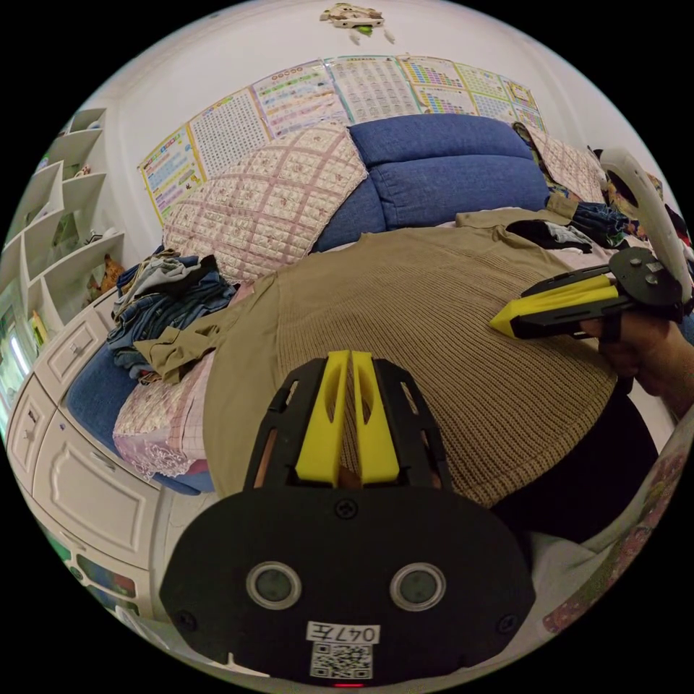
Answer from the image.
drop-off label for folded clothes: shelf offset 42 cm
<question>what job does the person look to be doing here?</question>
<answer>Looks like they're laying out and folding clothes using hand-held grippers.</answer>
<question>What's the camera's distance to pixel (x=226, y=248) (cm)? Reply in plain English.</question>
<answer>Roughly 92.8 centimeters from the viewpoint.</answer>
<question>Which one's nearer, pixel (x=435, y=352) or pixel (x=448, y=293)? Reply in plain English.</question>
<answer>Pixel (x=435, y=352) is the nearer one.</answer>
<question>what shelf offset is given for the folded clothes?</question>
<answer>The shelf offset is 42 cm.</answer>
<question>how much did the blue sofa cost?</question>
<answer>Can't tell the sofa's price from a photo.</answer>
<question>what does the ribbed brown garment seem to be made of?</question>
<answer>The ribbed part looks like knitted yarn.</answer>
